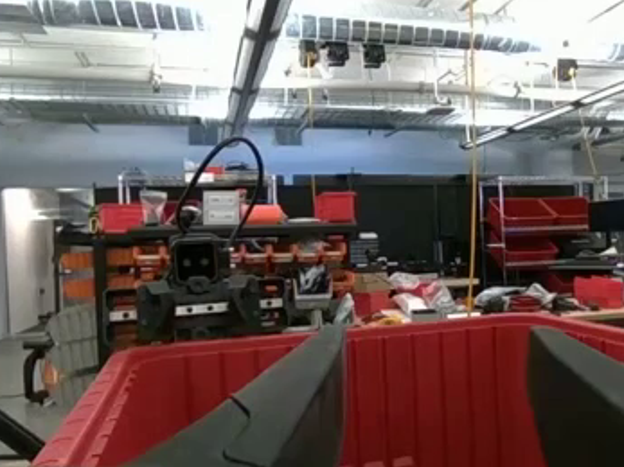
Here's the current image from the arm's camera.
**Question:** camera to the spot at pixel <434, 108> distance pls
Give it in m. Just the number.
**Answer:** 5.06

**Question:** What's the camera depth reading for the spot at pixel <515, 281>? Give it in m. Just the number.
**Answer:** 4.49

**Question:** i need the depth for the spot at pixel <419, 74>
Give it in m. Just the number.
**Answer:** 4.99

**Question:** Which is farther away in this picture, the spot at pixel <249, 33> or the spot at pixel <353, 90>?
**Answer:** spot at pixel <353, 90>

